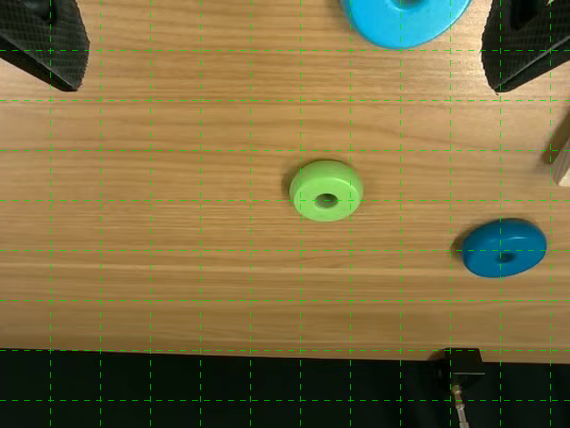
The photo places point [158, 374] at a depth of 67.7cm.
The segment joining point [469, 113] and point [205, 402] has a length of 58.7cm.
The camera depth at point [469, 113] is 26.3cm.
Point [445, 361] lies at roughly 55.3cm from the camera.
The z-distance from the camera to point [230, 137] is 28.5cm.
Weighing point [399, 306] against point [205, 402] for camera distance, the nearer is point [399, 306].
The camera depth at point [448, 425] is 64.2cm.
